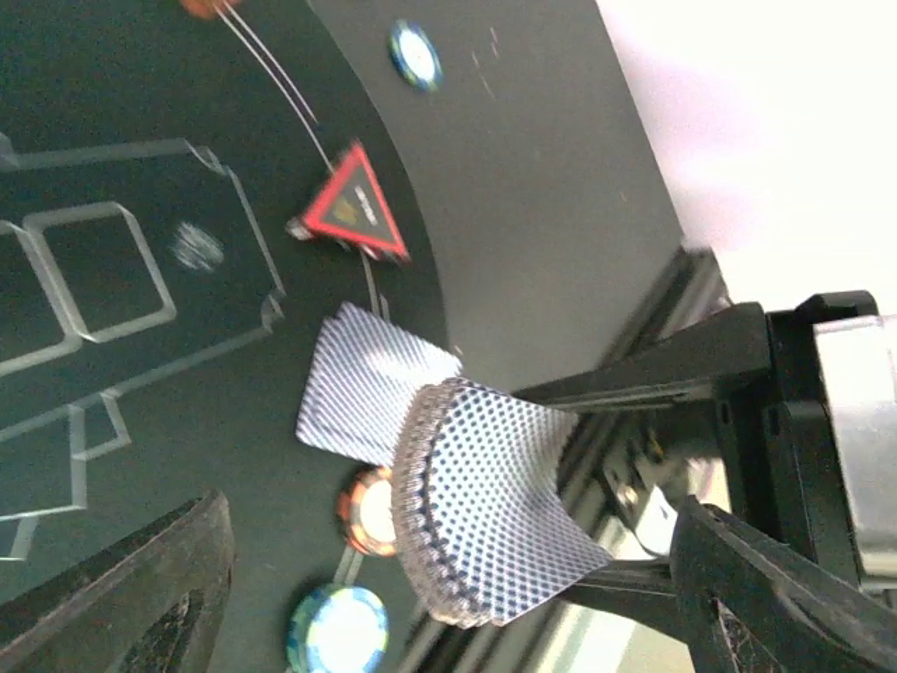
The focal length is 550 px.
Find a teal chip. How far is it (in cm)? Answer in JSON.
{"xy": [338, 633], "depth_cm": 23.0}
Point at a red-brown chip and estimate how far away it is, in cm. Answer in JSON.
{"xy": [367, 512], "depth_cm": 25.8}
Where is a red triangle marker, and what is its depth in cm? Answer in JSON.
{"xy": [353, 209], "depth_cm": 27.9}
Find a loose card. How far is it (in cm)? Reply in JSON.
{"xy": [358, 380], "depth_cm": 27.3}
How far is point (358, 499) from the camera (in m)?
0.256
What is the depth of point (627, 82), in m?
0.590
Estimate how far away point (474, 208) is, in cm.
36.8
